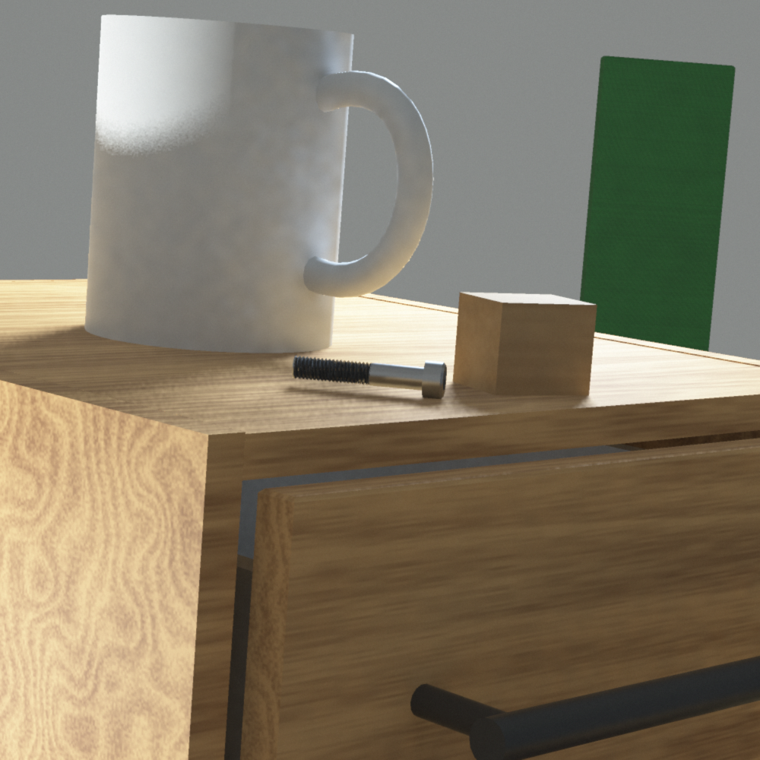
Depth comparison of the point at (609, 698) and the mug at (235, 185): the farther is the mug at (235, 185).
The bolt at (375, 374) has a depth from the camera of 20 in.
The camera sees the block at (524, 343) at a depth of 21 in.
